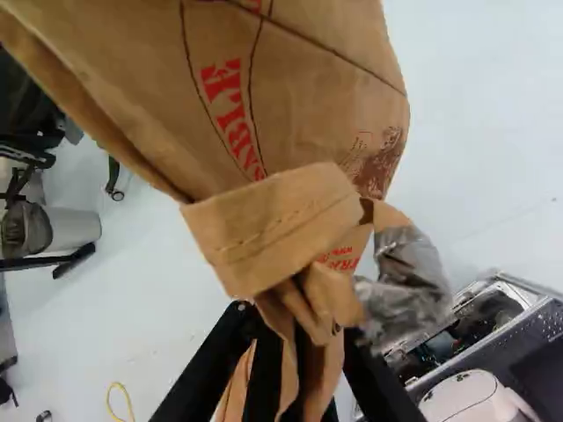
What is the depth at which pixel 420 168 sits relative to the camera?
753 mm

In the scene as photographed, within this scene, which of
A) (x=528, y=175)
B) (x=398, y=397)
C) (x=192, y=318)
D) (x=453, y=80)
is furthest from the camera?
(x=192, y=318)

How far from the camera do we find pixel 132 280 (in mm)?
1315

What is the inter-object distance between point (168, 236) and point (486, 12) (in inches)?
66.35

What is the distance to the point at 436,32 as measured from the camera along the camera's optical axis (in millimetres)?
740

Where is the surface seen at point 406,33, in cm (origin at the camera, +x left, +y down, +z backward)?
(-44.8, -71.0, -77.8)

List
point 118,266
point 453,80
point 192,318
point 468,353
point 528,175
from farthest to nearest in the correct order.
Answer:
point 118,266, point 192,318, point 453,80, point 528,175, point 468,353

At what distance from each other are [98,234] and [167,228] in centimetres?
66.2

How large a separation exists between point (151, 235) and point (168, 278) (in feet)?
0.93

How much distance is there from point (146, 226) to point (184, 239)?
323 millimetres

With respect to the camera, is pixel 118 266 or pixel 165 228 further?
pixel 118 266

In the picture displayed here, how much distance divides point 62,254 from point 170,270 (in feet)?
3.27

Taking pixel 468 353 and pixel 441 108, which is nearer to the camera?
pixel 468 353

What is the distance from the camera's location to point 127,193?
135.2cm

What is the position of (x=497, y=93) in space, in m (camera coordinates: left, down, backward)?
(-0.691, -0.421, -0.670)

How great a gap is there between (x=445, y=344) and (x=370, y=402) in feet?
2.47

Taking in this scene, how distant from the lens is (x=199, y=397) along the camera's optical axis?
82mm

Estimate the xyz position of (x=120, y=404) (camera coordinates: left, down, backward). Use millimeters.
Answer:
(1120, 1224, -1350)

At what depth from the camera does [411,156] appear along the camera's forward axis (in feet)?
2.51

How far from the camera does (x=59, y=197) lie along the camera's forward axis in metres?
1.69

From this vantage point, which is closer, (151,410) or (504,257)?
(504,257)

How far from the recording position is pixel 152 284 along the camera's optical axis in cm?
124.6

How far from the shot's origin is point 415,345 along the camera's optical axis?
0.65 metres
